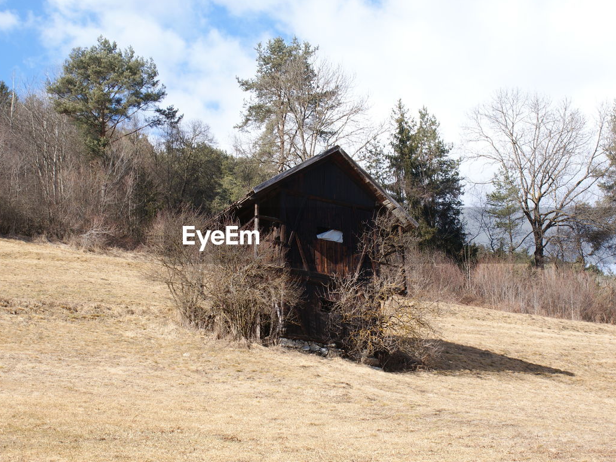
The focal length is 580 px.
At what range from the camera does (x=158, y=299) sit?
2510cm

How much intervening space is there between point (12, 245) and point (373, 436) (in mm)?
28343

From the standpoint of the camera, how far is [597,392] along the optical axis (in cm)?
2138

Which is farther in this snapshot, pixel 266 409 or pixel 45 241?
pixel 45 241

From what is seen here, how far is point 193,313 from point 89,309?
410 cm

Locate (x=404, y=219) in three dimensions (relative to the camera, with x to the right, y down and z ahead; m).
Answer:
(3.78, -0.44, 22.92)

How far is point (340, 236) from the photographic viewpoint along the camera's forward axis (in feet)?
72.6

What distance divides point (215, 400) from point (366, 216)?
1156 centimetres

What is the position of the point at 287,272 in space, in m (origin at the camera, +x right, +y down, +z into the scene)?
(-0.71, 1.45, 20.04)

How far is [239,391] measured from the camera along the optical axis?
14573mm

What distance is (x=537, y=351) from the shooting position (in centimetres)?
2758

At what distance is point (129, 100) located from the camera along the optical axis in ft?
149

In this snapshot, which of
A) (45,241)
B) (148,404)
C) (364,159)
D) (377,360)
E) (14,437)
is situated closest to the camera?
(14,437)

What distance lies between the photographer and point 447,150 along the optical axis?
5092 centimetres

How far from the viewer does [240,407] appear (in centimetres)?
1295

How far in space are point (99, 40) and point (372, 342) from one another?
122ft

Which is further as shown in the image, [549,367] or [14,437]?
[549,367]

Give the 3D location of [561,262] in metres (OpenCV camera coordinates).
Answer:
(20.25, 2.49, 47.49)

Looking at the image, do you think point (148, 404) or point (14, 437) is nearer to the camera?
point (14, 437)

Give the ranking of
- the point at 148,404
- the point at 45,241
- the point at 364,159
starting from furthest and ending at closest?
the point at 364,159 → the point at 45,241 → the point at 148,404

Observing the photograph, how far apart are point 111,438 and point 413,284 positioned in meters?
14.7

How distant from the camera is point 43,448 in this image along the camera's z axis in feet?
26.8

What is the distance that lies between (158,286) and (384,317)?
42.5ft
